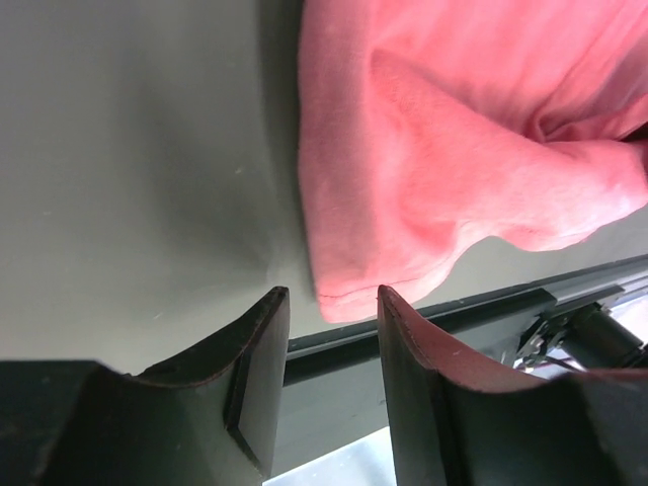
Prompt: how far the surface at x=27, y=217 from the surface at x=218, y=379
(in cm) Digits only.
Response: 6.9

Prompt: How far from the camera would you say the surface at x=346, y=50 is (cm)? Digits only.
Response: 9.9

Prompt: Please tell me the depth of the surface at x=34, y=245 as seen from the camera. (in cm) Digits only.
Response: 10.0

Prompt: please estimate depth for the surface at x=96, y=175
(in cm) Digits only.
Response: 9.7

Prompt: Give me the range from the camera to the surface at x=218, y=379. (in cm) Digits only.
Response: 6.4

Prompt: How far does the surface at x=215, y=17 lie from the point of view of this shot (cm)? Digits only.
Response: 8.7

